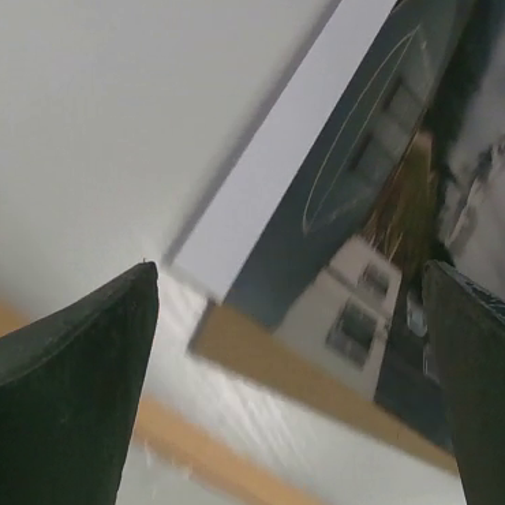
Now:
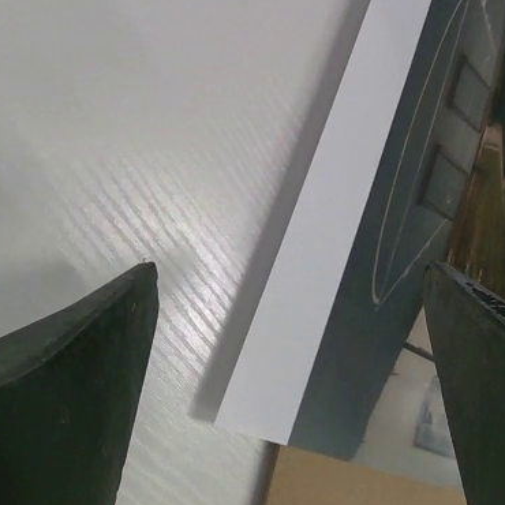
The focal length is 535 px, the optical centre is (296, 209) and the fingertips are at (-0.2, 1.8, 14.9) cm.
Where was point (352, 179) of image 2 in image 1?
[292, 141]
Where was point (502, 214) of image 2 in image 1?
[426, 200]
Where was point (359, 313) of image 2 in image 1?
[289, 234]
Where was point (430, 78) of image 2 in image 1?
[369, 88]
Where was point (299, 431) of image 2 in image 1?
[232, 298]
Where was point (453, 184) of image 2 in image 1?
[382, 165]
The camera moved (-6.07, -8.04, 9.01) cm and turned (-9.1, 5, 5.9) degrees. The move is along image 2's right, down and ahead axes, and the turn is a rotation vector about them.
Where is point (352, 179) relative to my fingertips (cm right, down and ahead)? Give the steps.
In image 1: (292, 141)
Lens distortion: small
With the camera's turn undone = (292, 141) rotated by (9.1, -5, -5.9) degrees = (232, 55)
Shift in y = 55 − 179 = -124 px
Pixels from centre = 55 − 209 = -154 px
Depth = (focal length × move down − pixels from centre × move ahead) / shift = (535 × (-8.04) − (-154) × 9.01) / (-124) = (-4301.4 − (-1387.54)) / (-124) = -2913.86 / (-124) = 23.5 cm
Right of the camera = (x − centre x) × depth / focal length = (352 − 296) × 23.5 / 535 = 2.5 cm
Down from the camera = (y − centre y) × depth / focal length = (179 − 209) × 23.5 / 535 = -1.3 cm
From the fingertips = (right, down, depth) − fingertips = (2.5, -1.3, 23.5) − (-0.2, 1.8, 14.9) = (2.7, -3.1, 8.6) cm
If I closed now, would that point be between the fingertips? no
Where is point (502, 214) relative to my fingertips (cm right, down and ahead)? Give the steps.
In image 1: (426, 200)
Lens distortion: small
With the camera's turn undone = (426, 200) rotated by (9.1, -5, -5.9) degrees = (373, 104)
Shift in x = 373 − 502 = -129 px
Pixels from centre = 373 − 296 = 77 px
Depth = (focal length × move right − pixels from centre × move ahead) / shift = (535 × (-6.07) − 77 × 9.01) / (-129) = (-3247.45 − 693.77) / (-129) = -3941.22 / (-129) = 30.6 cm
Right of the camera = (x − centre x) × depth / focal length = (502 − 296) × 30.6 / 535 = 11.8 cm
Down from the camera = (y − centre y) × depth / focal length = (214 − 209) × 30.6 / 535 = 0.3 cm
From the fingertips = (right, down, depth) − fingertips = (11.8, 0.3, 30.6) − (-0.2, 1.8, 14.9) = (12.0, -1.5, 15.7) cm
If I closed now, would that point be between the fingertips? no
